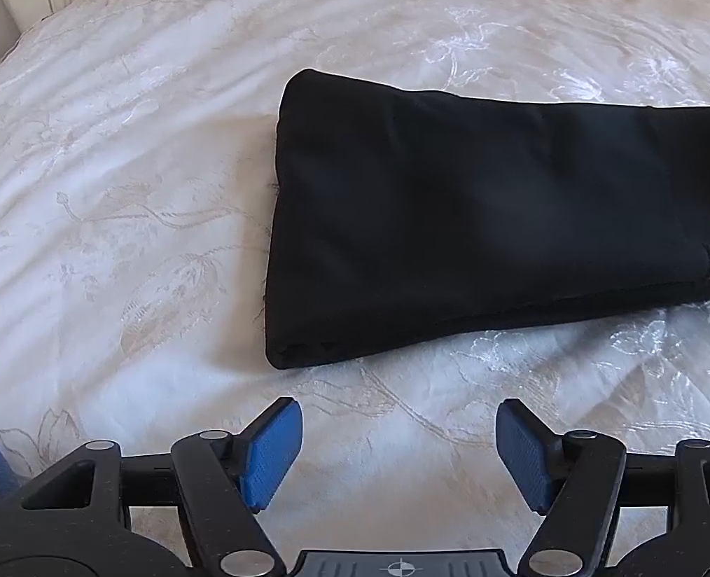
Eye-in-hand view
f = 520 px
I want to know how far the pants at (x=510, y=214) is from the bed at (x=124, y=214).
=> About 211 millimeters
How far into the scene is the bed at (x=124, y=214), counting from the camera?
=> About 280 millimeters
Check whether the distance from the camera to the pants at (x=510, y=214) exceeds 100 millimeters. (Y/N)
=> Y
